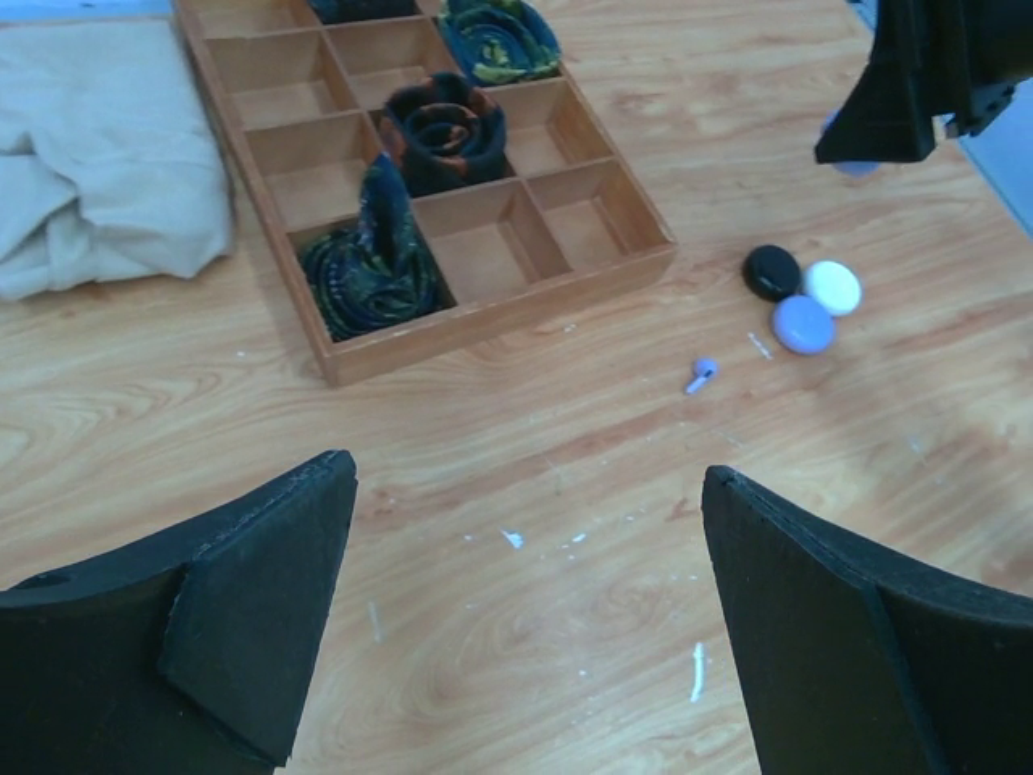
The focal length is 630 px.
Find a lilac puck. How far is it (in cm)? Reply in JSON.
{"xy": [801, 323], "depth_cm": 48.7}
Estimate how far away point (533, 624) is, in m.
0.371
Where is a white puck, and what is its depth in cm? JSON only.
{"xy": [830, 283], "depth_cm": 51.3}
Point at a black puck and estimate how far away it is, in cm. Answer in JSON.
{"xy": [772, 275], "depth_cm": 50.2}
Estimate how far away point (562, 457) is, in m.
0.418
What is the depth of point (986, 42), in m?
0.325
